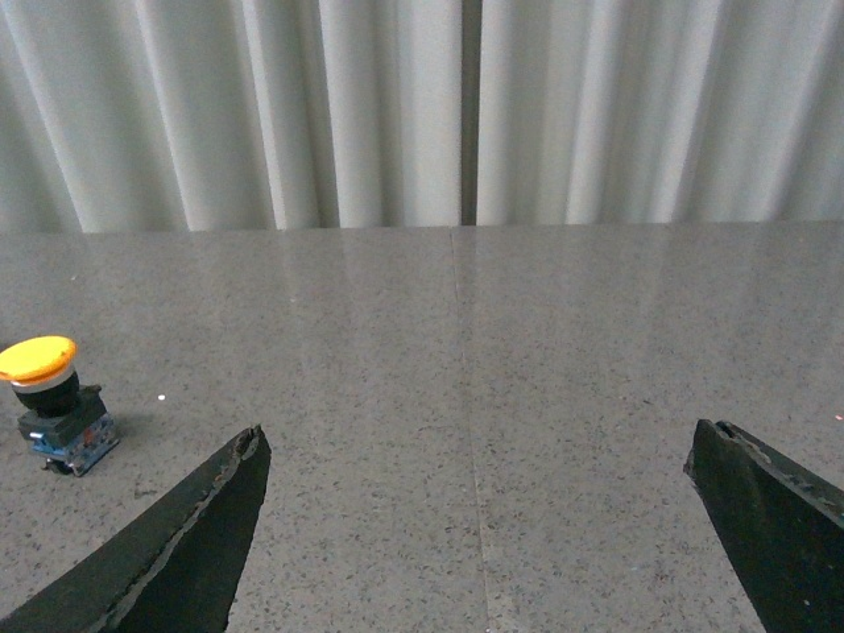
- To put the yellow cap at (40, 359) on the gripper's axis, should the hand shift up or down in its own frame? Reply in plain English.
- It's down in the gripper's frame.
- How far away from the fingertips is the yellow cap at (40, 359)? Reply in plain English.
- 27.3 cm.
